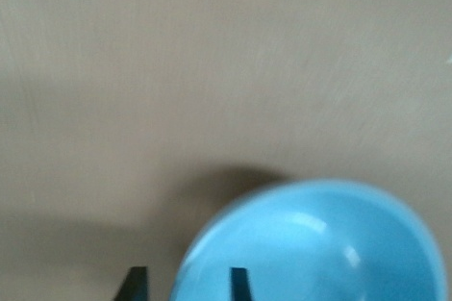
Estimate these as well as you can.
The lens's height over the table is 0.19 metres.
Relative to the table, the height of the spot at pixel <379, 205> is 0.04 metres.
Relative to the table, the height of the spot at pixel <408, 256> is 0.03 metres.
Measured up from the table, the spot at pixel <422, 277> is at 0.04 metres.
